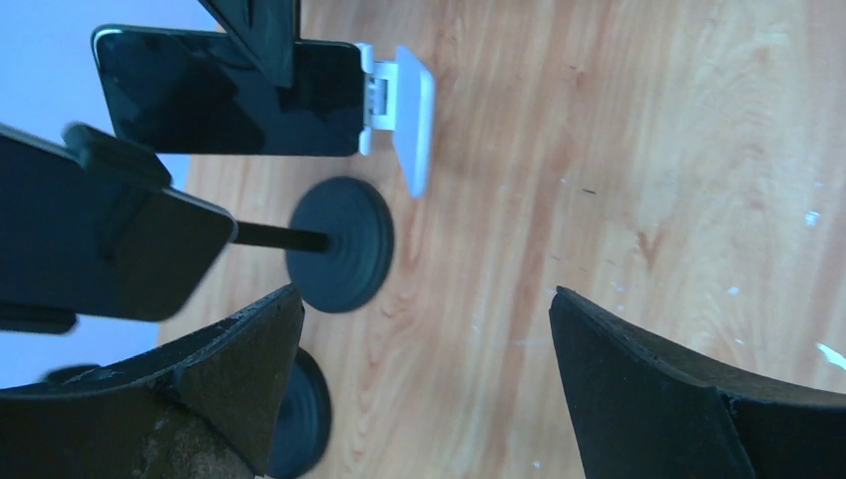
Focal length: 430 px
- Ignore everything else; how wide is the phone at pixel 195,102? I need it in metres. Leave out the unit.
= 0.065
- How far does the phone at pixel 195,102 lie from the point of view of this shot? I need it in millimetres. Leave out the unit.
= 247
